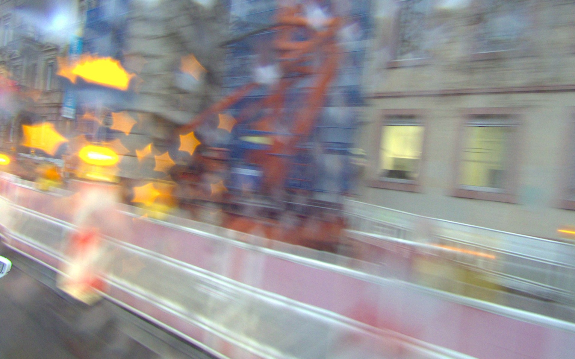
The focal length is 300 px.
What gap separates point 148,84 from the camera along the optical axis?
4.37 m

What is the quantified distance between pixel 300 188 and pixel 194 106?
392 centimetres

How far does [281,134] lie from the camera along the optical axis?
6.18 m

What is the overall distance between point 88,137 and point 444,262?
53.0 feet

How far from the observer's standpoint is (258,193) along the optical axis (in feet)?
16.6

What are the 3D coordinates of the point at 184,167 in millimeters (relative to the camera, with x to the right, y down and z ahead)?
(-1837, -339, 5222)

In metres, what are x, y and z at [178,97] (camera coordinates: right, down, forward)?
(-1.83, -1.44, 4.89)

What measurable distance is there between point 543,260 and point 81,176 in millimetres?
6567

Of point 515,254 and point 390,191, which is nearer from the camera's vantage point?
point 515,254

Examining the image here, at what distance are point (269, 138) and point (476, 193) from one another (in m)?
5.93

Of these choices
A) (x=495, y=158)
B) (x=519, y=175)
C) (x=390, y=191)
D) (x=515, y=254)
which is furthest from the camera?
(x=495, y=158)

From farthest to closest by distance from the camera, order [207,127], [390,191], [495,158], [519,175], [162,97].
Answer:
[495,158], [390,191], [519,175], [207,127], [162,97]

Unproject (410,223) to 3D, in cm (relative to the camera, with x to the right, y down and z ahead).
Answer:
(259, 74, 631)

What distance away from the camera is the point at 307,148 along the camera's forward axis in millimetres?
8621

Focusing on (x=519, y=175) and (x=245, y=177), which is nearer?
(x=245, y=177)

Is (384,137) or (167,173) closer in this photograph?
(167,173)

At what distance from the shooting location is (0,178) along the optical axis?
196 inches

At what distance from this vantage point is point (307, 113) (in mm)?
5066

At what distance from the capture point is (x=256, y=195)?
4879 mm

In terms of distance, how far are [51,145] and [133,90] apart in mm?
20012

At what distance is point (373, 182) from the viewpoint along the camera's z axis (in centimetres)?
913

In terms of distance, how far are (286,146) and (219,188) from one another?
1.37m

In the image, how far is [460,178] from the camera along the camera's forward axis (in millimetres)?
8002
